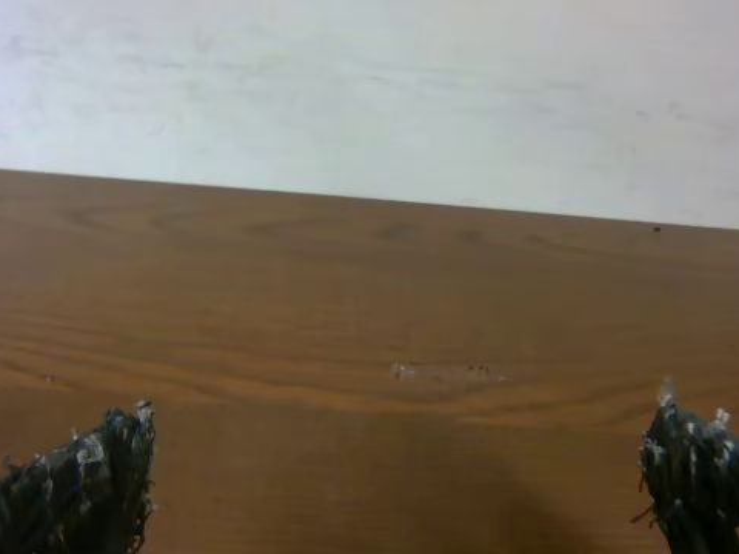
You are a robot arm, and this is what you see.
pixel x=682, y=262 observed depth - 52.7 centimeters
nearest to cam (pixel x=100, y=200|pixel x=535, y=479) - Pixel x=535, y=479
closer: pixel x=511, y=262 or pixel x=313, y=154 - Pixel x=511, y=262
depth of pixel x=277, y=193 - 61.5 centimeters
